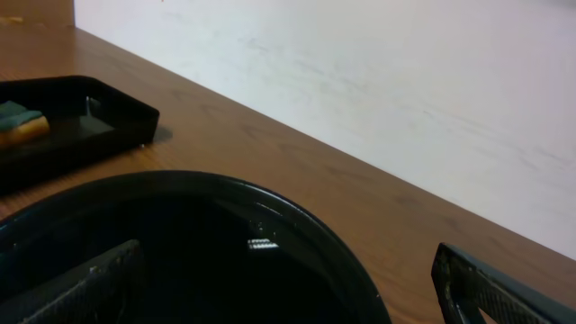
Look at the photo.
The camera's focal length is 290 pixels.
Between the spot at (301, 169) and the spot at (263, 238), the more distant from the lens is the spot at (301, 169).
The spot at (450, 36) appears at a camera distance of forty-nine centimetres.
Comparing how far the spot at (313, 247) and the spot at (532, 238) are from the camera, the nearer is the spot at (313, 247).
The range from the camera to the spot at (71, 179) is thirty-four centimetres.
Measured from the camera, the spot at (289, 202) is thirty-eight centimetres away.
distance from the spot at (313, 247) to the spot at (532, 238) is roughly forty-seven centimetres
